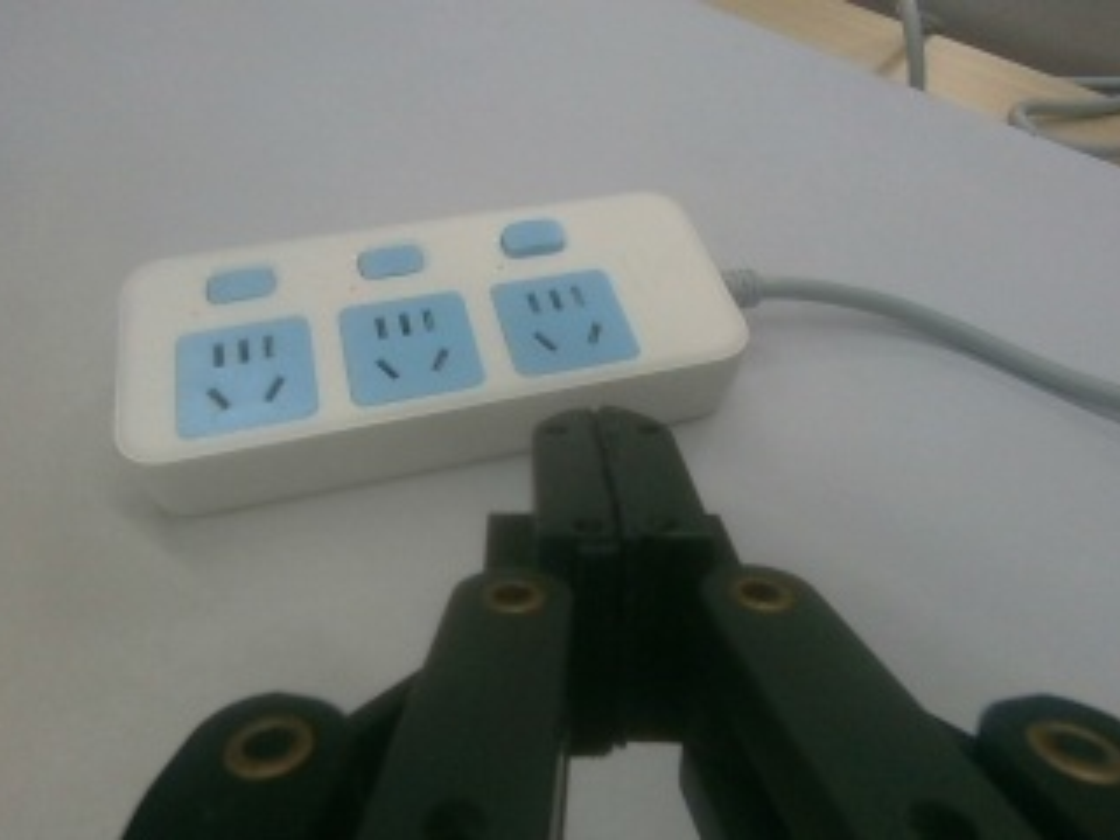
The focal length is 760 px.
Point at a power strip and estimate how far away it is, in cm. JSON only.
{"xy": [355, 358], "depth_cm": 19.7}
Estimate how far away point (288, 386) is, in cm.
19.1
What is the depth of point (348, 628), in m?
0.19
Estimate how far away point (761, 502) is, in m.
0.21
